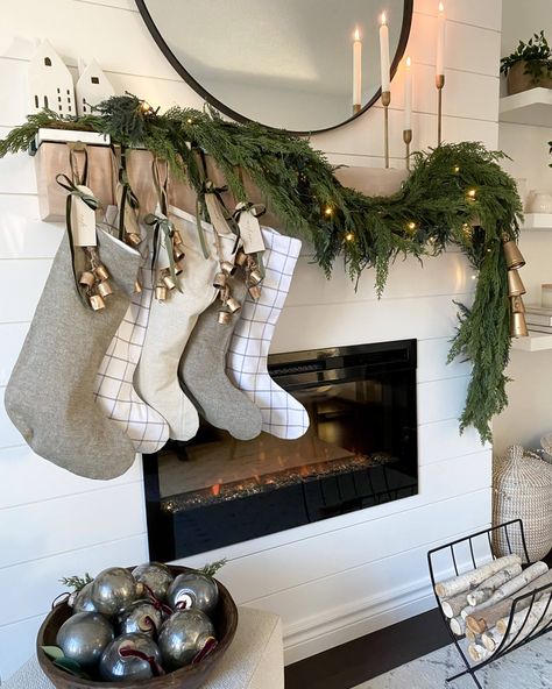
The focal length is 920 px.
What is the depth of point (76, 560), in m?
2.19
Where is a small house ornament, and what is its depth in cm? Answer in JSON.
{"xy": [50, 82], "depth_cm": 201.9}
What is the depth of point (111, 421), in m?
2.00
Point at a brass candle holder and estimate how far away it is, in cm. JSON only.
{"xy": [386, 123], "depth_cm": 240.9}
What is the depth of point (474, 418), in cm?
265.6
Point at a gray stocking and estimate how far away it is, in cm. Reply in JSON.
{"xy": [73, 370], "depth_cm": 191.4}
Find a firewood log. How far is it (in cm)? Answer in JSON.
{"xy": [473, 577], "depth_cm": 249.4}
